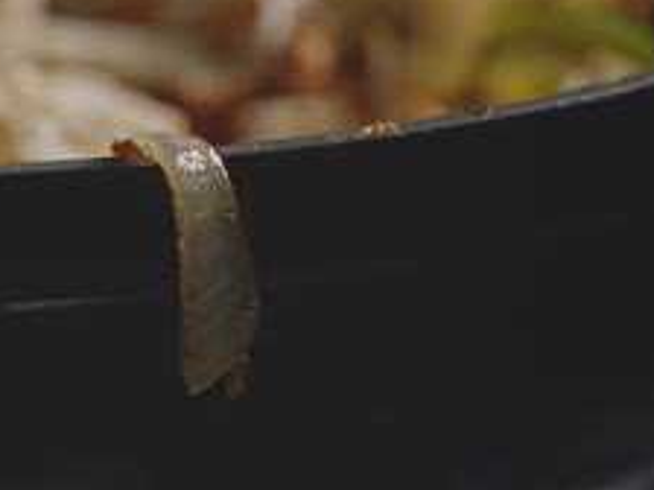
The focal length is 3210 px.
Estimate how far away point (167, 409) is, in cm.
38.9
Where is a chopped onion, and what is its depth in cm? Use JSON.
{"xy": [205, 258], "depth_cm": 37.5}
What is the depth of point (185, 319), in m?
0.38
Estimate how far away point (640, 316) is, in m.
0.44
